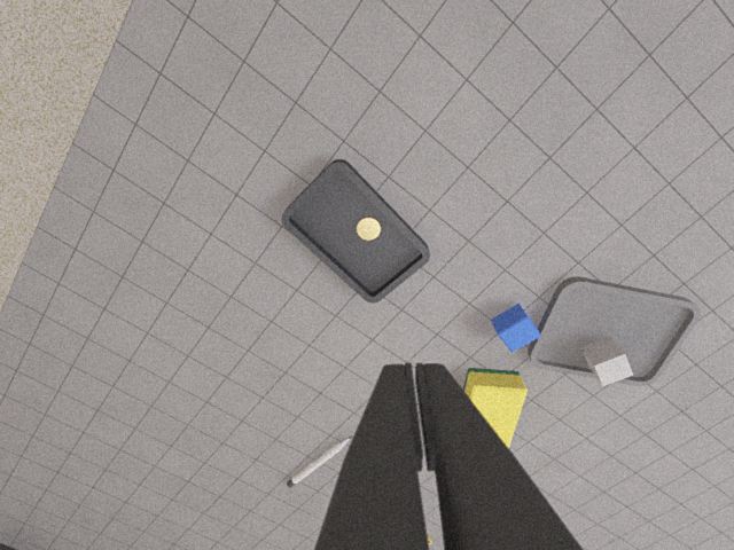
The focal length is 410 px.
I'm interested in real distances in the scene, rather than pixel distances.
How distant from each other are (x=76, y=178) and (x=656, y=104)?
1.625ft

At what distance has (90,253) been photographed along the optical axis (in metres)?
0.398

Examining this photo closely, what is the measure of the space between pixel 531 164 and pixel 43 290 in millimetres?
492

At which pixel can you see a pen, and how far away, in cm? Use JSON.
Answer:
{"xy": [318, 462], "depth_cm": 51.3}

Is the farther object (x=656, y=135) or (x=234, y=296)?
(x=234, y=296)

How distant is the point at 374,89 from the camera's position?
1.068 feet

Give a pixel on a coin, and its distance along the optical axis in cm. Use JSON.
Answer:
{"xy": [368, 228], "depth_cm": 37.3}

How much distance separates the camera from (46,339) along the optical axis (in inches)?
17.61

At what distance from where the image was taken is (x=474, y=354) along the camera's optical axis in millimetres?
441

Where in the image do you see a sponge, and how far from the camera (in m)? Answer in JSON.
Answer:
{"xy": [497, 398], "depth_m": 0.427}

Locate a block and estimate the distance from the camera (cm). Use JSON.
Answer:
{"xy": [515, 328], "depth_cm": 39.2}

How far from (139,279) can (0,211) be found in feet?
3.966

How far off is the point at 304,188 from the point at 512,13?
20.9cm

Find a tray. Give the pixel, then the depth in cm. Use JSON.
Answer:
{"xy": [337, 236], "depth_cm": 38.0}

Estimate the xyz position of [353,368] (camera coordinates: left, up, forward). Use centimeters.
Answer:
(1.5, -10.4, 45.4)

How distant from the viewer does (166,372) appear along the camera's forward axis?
1.523ft

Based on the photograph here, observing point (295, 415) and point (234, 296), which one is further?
point (295, 415)

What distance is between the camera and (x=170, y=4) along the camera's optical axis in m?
0.303

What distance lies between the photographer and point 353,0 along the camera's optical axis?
299mm

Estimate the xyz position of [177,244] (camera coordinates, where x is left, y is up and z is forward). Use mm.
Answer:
(182, 29, 391)

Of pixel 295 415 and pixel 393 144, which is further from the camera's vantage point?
pixel 295 415

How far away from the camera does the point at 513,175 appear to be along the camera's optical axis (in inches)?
13.91
